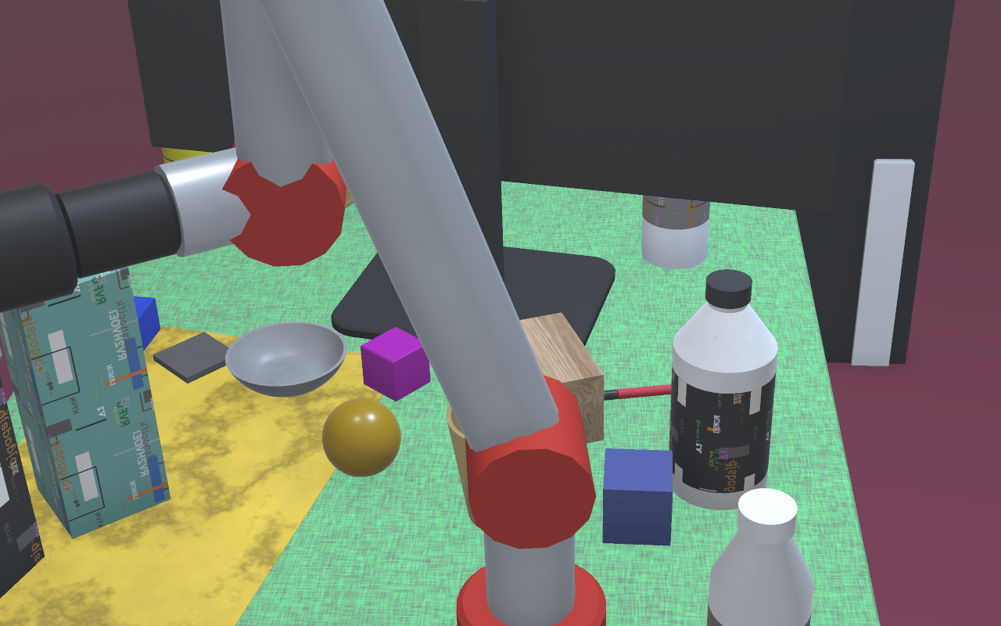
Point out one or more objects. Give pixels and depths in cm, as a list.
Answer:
- monitor [565, 113]: 113.6 cm
- bottle [762, 567]: 73.8 cm

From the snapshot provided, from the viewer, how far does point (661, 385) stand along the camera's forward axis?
3.664 ft

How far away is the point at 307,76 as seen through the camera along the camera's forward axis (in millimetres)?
674

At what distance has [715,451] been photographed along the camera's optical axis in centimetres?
97.0

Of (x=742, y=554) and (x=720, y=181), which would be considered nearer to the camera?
(x=742, y=554)

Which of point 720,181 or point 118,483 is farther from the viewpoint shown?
point 720,181

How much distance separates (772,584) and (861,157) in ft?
5.66

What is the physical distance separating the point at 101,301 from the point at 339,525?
223 millimetres

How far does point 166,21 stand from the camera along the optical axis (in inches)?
47.08

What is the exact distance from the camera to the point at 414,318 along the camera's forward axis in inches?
29.45

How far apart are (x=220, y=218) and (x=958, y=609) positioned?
1.53 m

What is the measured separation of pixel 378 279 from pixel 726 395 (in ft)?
1.38

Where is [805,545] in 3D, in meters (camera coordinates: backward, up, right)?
(-0.960, -0.156, 0.204)

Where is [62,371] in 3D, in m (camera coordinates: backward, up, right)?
(-0.929, -0.038, -0.283)

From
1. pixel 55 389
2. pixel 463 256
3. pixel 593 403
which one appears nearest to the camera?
pixel 463 256

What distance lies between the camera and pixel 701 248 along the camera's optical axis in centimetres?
129.1

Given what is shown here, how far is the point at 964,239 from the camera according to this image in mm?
2951

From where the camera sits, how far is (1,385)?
0.90 metres
